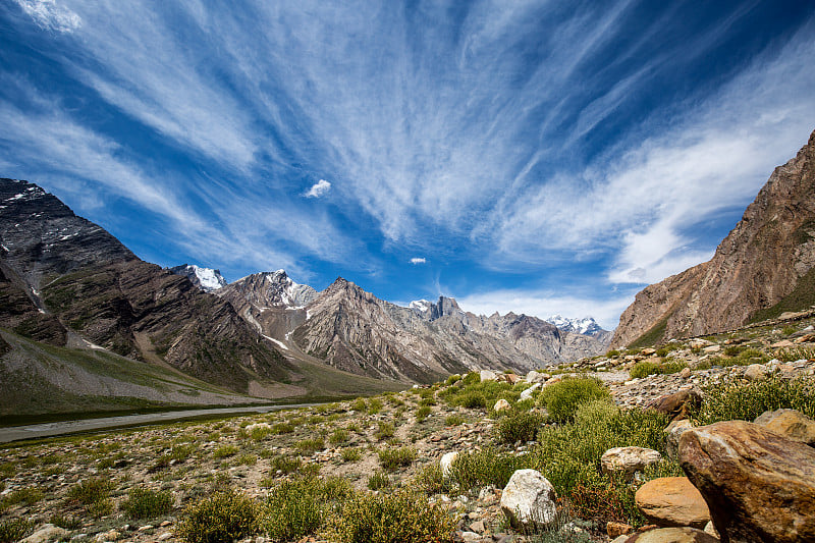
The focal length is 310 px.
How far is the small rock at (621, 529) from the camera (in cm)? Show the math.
Edge pixels: (606, 530), (633, 530)
True size ≈ 35.4 cm
Apparent size = 633 − 606 = 27 px
Depth = focal length × true size / apparent size = 310 × 35.4 / 27 = 406.4 cm
